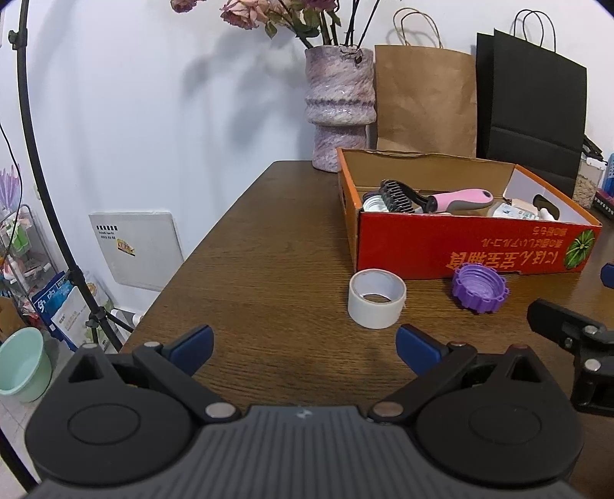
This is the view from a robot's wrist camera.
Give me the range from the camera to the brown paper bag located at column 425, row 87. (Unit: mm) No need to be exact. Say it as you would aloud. Four hundred forty millimetres
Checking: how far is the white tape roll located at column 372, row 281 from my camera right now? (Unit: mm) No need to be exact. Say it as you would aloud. Two hundred thirty-five millimetres
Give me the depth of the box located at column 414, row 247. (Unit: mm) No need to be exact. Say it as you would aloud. Two hundred thirty-two millimetres
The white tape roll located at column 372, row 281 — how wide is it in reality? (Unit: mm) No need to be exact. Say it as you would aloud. Forty-three millimetres
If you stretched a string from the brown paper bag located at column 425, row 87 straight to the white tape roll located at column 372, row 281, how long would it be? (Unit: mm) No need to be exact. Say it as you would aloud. Four hundred thirty-three millimetres
